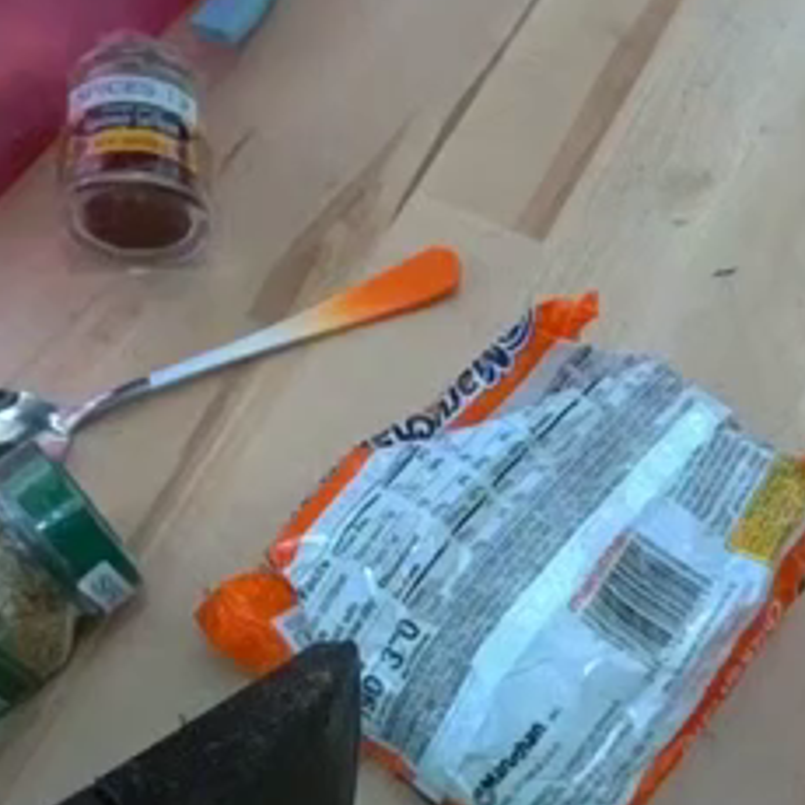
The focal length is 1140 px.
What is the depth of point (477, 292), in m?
0.337
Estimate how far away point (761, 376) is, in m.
0.331
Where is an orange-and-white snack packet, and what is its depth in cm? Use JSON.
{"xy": [558, 544], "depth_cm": 26.5}
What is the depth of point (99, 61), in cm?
31.4
